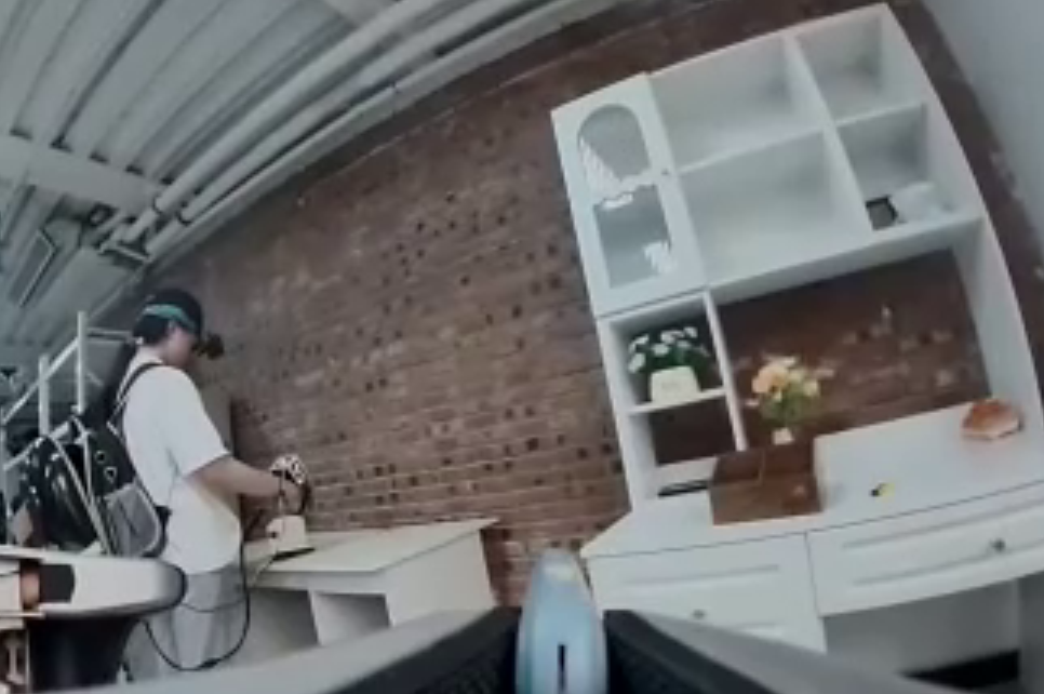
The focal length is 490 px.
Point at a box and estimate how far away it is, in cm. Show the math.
Location: (760, 491)
Endpoints: (708, 486), (811, 475)
Size in pixels = sqrt((811 - 708)^2 + (486 - 475)^2) = 104 px
True size ≈ 18.1 cm
Depth = focal length * true size / size in pixels = 490 * 18.1 / 104 = 85.3 cm
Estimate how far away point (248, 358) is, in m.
2.320
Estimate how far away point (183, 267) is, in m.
2.707
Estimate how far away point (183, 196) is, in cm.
211.9
